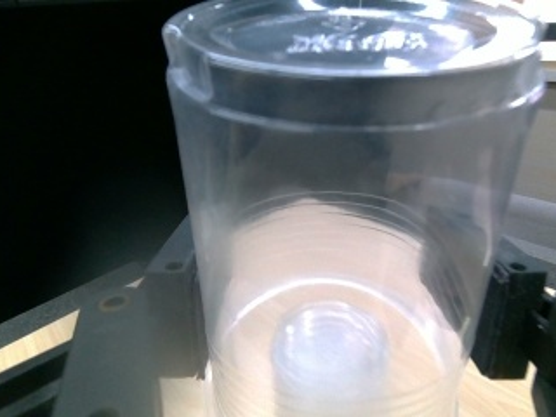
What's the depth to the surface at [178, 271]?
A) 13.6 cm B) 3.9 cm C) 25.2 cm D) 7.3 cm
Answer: D)
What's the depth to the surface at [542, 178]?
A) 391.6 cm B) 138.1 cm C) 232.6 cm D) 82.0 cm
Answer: B)
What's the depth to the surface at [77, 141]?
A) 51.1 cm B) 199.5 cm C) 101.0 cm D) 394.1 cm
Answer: C)
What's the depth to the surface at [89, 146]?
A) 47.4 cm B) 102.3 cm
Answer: B)
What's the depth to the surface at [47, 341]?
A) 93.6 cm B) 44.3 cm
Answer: B)
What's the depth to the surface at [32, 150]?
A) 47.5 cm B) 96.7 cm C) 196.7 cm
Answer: B)
